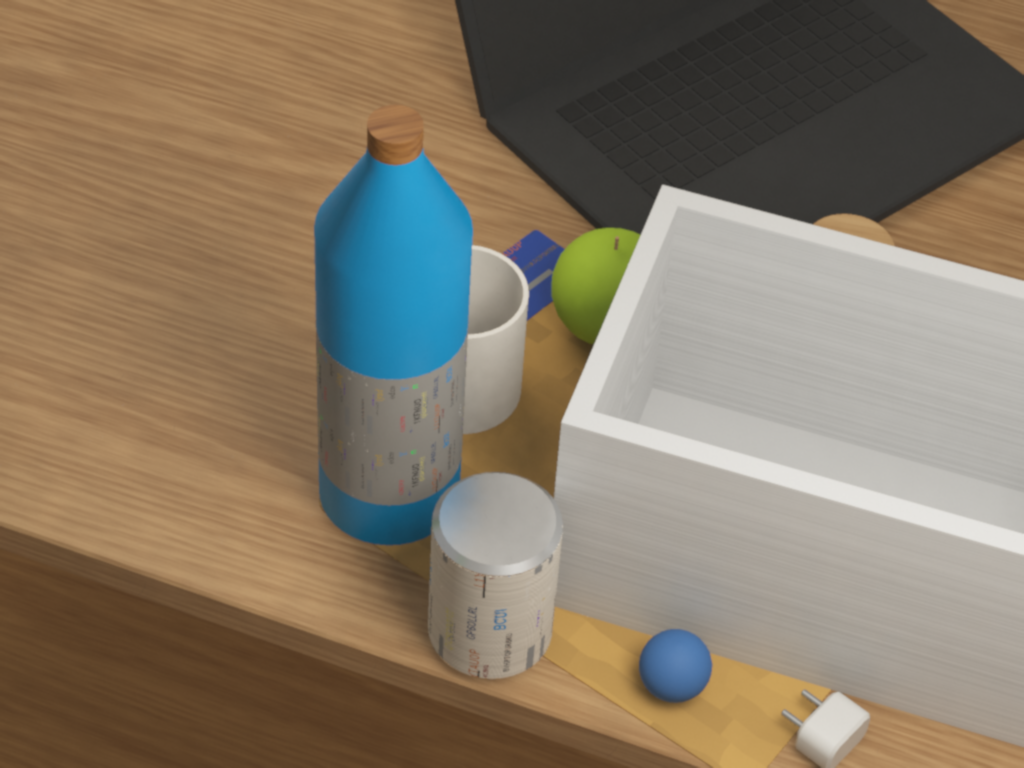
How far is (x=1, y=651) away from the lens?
2243 millimetres

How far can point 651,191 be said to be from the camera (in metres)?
1.708

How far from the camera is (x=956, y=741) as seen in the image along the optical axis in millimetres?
1441

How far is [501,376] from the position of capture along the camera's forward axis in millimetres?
1545

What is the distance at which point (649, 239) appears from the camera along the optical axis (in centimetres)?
145.8

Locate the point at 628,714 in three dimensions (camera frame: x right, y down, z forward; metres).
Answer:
(0.068, 0.193, 1.442)

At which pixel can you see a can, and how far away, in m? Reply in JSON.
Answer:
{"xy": [493, 574], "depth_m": 1.370}

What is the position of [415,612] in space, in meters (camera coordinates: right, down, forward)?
(-0.058, 0.137, 1.483)

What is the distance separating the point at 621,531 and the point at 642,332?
0.134 meters

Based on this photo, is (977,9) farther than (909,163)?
Yes

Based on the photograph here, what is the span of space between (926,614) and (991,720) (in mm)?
95

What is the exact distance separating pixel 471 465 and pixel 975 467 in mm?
318

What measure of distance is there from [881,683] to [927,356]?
0.205 metres

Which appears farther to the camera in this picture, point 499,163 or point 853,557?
point 499,163

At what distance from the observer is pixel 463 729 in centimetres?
221.2

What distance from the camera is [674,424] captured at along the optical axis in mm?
1584

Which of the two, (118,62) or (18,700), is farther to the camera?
(18,700)

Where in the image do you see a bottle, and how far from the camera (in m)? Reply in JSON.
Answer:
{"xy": [391, 336], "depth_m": 1.369}

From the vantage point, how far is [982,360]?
148.8 cm
